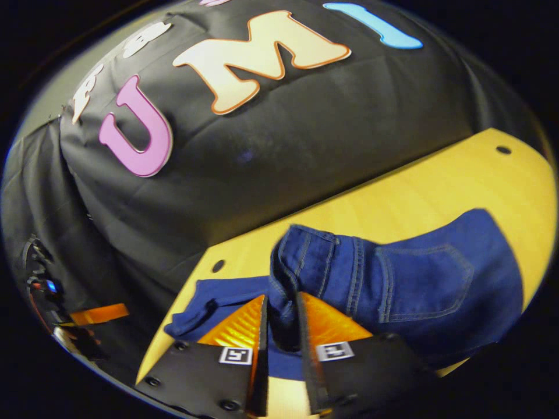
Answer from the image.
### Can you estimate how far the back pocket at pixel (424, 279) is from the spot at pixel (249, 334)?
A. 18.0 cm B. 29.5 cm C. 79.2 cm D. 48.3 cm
A

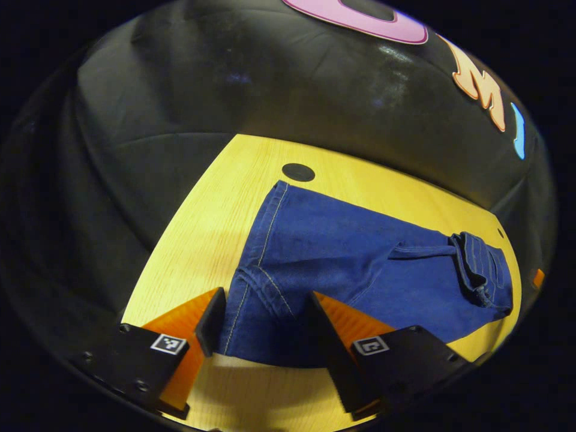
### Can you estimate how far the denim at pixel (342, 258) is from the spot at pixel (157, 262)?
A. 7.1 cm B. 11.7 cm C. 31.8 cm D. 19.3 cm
D

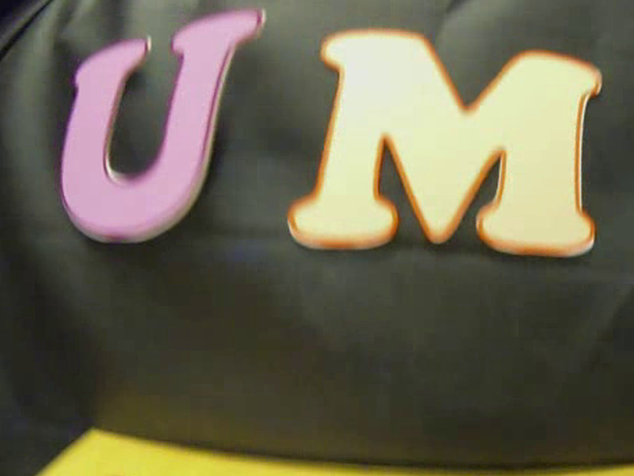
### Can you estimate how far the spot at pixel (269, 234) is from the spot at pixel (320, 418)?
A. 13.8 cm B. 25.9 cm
B

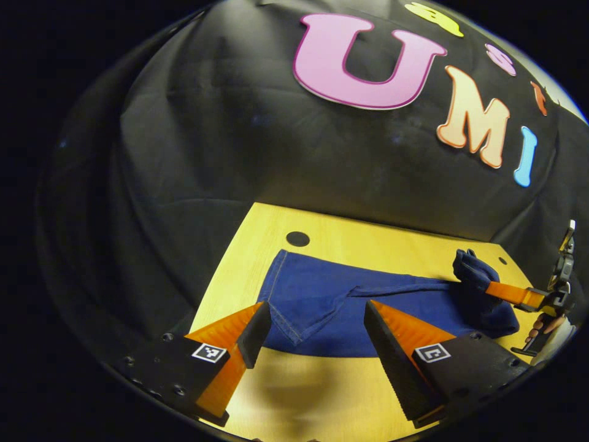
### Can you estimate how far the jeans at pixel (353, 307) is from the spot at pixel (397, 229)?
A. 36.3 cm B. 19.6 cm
A

